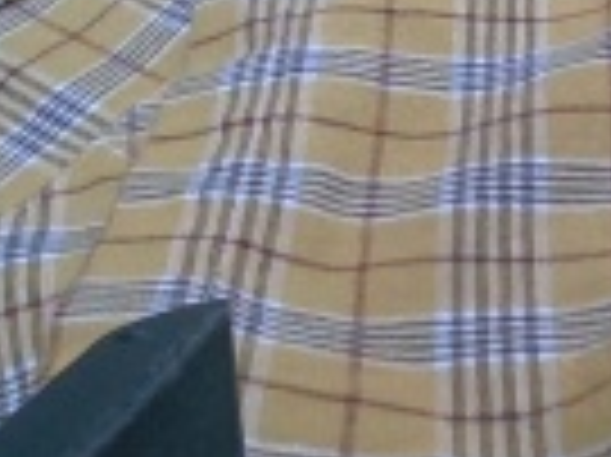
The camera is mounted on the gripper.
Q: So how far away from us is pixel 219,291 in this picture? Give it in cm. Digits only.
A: 16.8
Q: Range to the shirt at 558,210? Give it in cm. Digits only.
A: 17.3
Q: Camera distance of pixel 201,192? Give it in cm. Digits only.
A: 18.6
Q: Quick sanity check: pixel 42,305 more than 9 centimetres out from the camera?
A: yes
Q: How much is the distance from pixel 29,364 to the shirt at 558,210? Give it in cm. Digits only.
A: 9.4
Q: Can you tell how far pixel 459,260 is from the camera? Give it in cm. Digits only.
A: 17.0
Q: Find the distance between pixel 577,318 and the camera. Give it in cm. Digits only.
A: 15.8
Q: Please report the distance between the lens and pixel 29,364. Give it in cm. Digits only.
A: 17.8
